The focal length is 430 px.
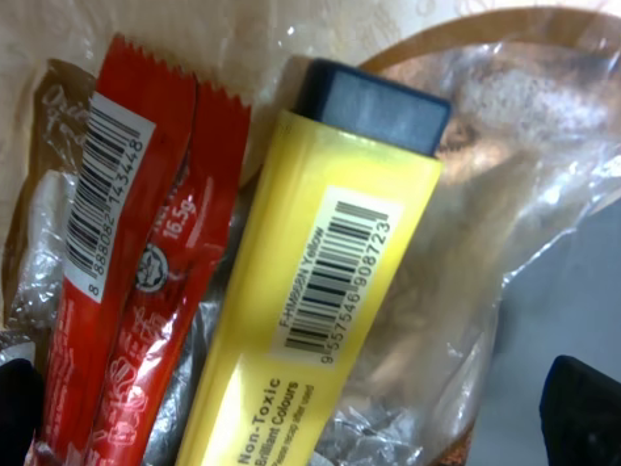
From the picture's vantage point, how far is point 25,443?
77 mm

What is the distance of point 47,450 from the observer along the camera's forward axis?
0.076m

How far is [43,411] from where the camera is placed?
0.079 m

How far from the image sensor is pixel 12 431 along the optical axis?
72 millimetres

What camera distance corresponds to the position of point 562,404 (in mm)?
73
